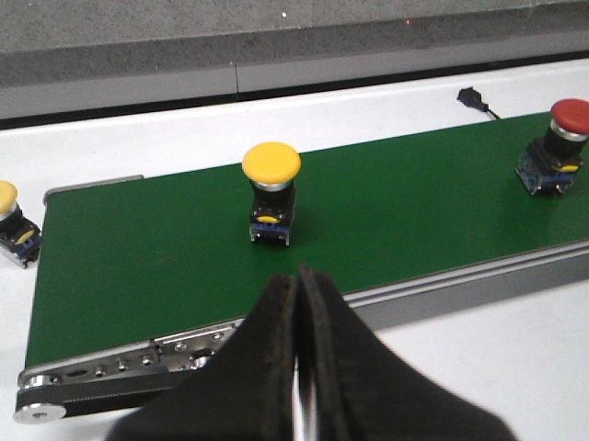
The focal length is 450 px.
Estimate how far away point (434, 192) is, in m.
0.377
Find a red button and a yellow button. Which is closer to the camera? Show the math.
Red button: pixel (569, 112), depth ≈ 33.0 cm
Yellow button: pixel (272, 163), depth ≈ 28.8 cm
Depths: 28.8 < 33.0
Closer: yellow button
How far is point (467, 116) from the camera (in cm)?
55.7
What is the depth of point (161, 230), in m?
0.348
